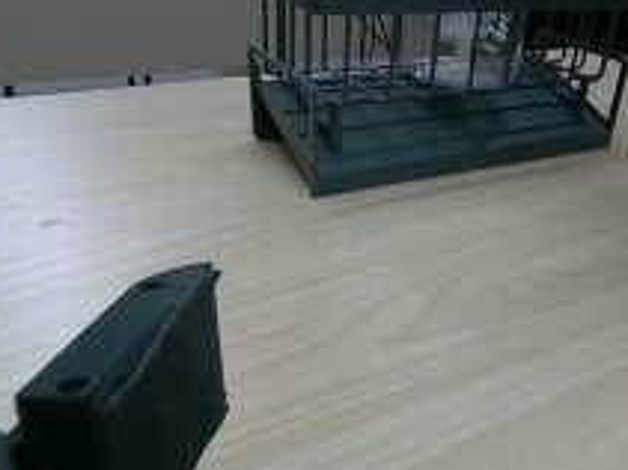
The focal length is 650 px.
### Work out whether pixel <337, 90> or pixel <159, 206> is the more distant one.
Pixel <337, 90>.

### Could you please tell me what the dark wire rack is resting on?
A light wooden table

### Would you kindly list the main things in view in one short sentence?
There is a dark wire rack holding a clear item on a light wood-grain table, with a dark gripper finger in the foreground.

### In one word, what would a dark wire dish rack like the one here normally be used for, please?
Drying

